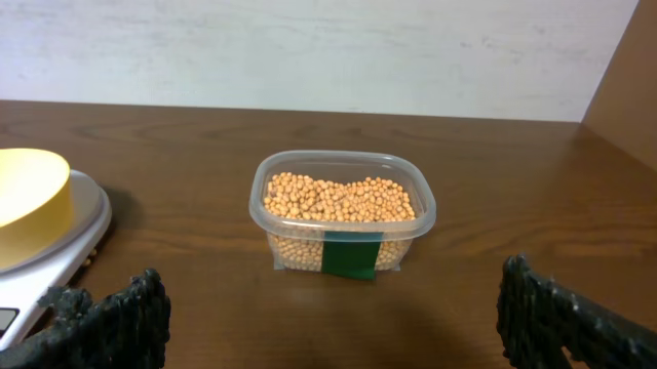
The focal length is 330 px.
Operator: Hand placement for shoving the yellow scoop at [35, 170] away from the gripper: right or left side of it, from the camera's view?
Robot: Right.
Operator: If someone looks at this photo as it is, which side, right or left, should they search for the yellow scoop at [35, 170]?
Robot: Left.
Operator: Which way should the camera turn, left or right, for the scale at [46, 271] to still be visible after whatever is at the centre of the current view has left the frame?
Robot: Left.
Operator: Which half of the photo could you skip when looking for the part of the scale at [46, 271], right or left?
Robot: Right.
